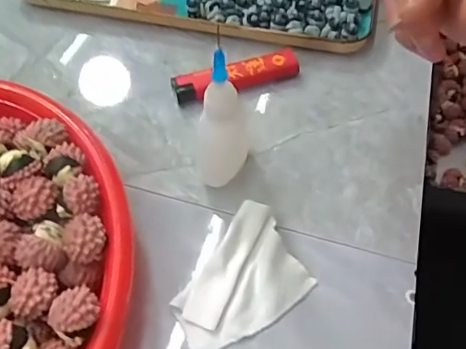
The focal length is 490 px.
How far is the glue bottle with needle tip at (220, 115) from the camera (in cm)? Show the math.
Edge pixels: (219, 25), (219, 187)
Real size ~ 7.7 cm
Apparent size = 187 - 25 = 162 px
Depth = focal length * real size / apparent size = 490 * 7.7 / 162 = 23.3 cm
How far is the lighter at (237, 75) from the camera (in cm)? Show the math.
Edge pixels: (174, 92), (297, 60)
Real size ~ 7.8 cm
Apparent size = sqrt((297 - 174)**2 + (92 - 60)**2) = 127 px
Depth = focal length * real size / apparent size = 490 * 7.8 / 127 = 30.1 cm
